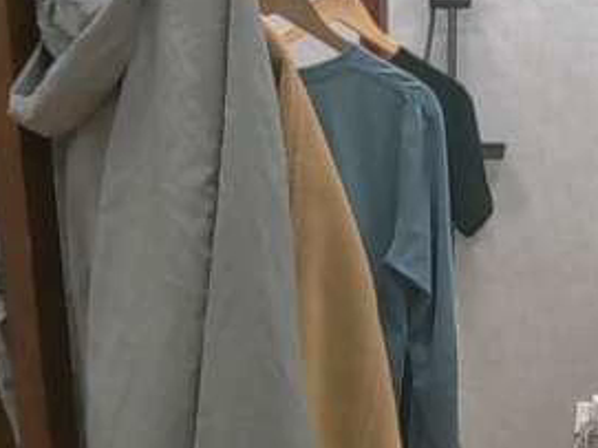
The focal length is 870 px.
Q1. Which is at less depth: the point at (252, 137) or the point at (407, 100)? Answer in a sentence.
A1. It's the point at (252, 137).

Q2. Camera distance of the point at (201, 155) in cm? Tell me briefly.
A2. Estimated at 68.2 centimeters.

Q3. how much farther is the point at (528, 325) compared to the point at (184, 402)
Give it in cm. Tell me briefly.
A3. Approximately 163.0 centimeters.

